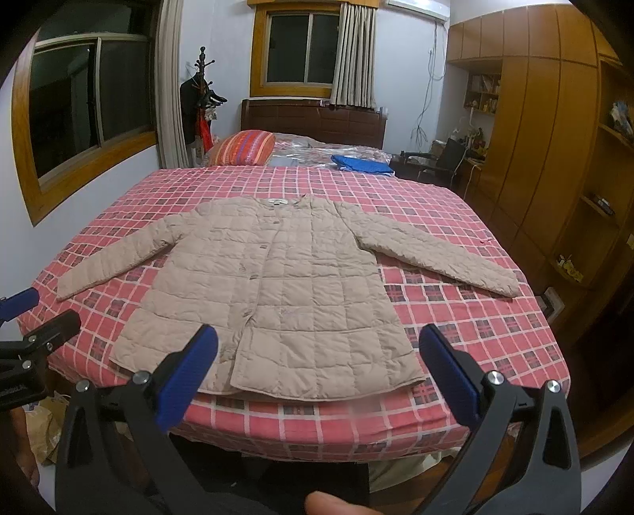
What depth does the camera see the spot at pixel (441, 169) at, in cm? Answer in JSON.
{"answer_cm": 217.3}
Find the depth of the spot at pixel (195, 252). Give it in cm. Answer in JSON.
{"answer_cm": 49.3}
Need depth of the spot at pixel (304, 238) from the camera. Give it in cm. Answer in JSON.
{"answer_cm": 56.9}
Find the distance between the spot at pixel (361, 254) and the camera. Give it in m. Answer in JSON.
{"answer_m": 0.536}
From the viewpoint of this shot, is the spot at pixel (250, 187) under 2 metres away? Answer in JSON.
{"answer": true}
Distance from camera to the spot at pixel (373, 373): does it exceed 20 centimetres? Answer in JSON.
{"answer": true}
